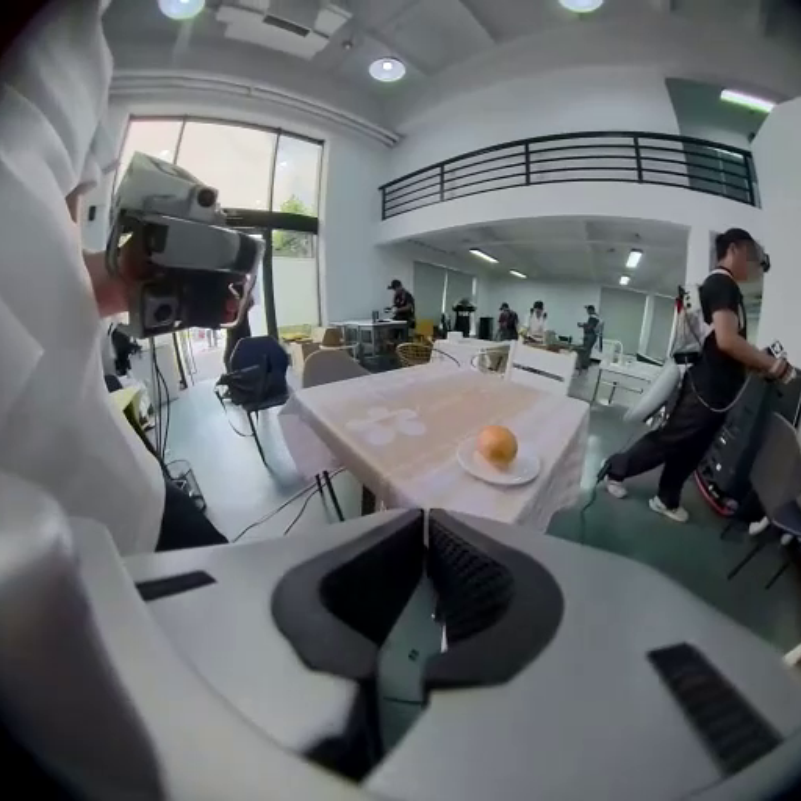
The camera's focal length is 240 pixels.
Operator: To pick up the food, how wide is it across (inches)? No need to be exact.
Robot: 3
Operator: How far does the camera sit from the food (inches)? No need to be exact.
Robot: 15
